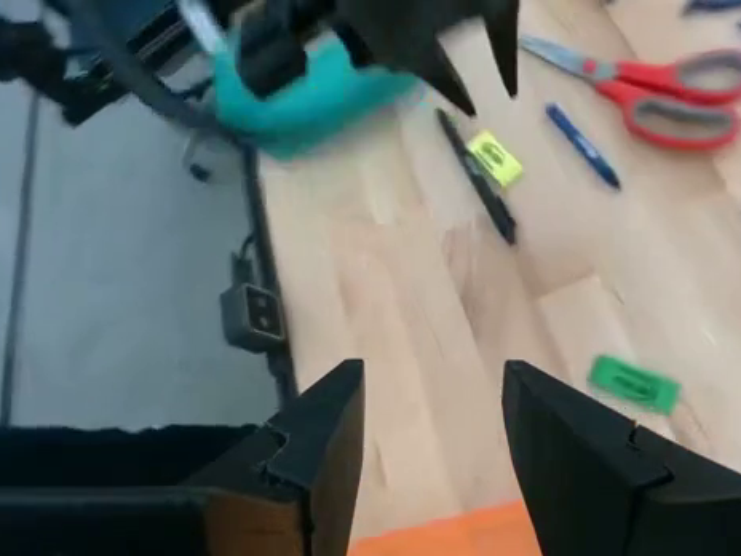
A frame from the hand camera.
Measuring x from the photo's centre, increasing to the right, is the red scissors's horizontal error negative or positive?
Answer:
positive
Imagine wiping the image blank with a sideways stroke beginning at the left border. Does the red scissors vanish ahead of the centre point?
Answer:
no
